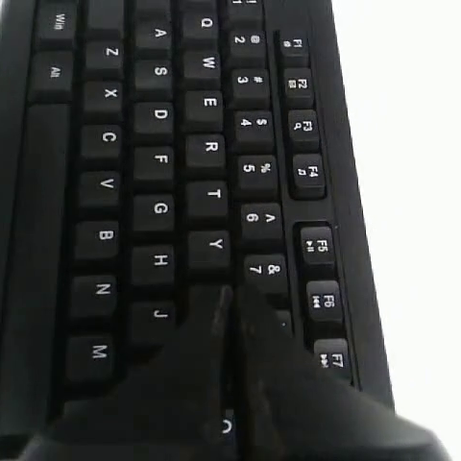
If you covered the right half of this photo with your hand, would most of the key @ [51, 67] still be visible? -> Yes
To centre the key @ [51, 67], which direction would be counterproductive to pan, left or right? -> Right
